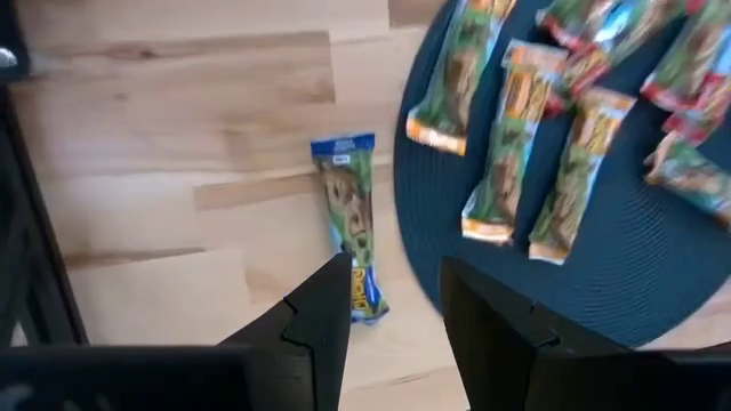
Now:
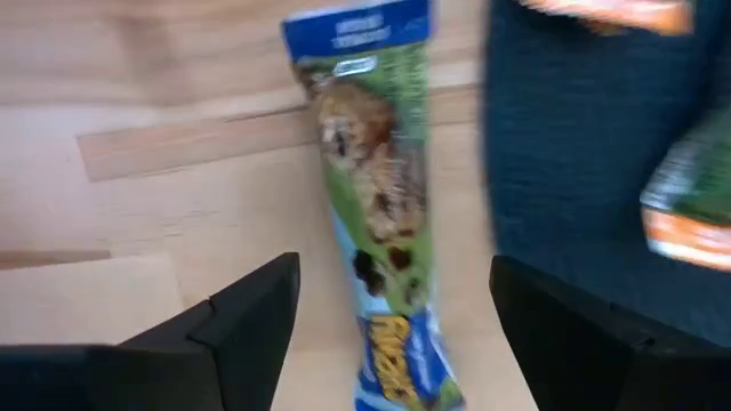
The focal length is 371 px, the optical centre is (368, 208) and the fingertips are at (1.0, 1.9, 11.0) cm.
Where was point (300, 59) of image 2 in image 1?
[316, 154]
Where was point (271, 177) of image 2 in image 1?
[296, 207]
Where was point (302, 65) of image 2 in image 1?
[316, 157]
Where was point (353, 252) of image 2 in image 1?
[341, 241]
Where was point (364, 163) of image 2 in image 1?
[347, 202]
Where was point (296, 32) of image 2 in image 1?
[316, 145]
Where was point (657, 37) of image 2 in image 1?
[458, 154]
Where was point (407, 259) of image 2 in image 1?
[364, 243]
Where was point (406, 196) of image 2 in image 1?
[363, 215]
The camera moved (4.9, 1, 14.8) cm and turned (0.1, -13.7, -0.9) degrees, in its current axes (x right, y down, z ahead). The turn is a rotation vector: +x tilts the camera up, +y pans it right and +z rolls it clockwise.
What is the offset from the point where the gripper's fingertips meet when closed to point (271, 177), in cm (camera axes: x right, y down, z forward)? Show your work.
Match in image 1: (296, 207)
Lens distortion: small
Corrected for the turn = (296, 207) rotated by (-0.1, 13.7, 0.9) degrees = (386, 207)
Parallax in x = 386 - 271 = 115 px
Pixels from centre = 386 - 368 = 18 px
Depth = (focal length * move right - pixels from centre * move ahead) / parallax = (371 * 4.9 - 18 * 14.8) / 115 = (1817.9 - 266.4) / 115 = 1551.5 / 115 = 13.5 cm
Right of the camera = (x - centre x) * depth / focal length = (271 - 368) * 13.5 / 371 = -3.5 cm
Down from the camera = (y - centre y) * depth / focal length = (177 - 208) * 13.5 / 371 = -1.1 cm
Offset = (right, down, depth) - fingertips = (-3.5, -1.1, 13.5) - (1.0, 1.9, 11.0) = (-4.5, -3.0, 2.5) cm
Between the fingers? no
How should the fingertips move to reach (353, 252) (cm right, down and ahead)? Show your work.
Match in image 1: (341, 241)
Lens distortion: small
Corrected for the turn = (341, 241) rotated by (-0.1, 13.7, 0.9) degrees = (430, 242)
Parallax in x = 430 - 353 = 77 px
Pixels from centre = 430 - 368 = 62 px
Depth = (focal length * move right - pixels from centre * move ahead) / parallax = (371 * 4.9 - 62 * 14.8) / 77 = (1817.9 - 917.6) / 77 = 900.3 / 77 = 11.7 cm
Right of the camera = (x - centre x) * depth / focal length = (353 - 368) * 11.7 / 371 = -0.5 cm
Down from the camera = (y - centre y) * depth / focal length = (252 - 208) * 11.7 / 371 = 1.4 cm
Offset = (right, down, depth) - fingertips = (-0.5, 1.4, 11.7) - (1.0, 1.9, 11.0) = (-1.5, -0.5, 0.7) cm
Between the fingers? maybe
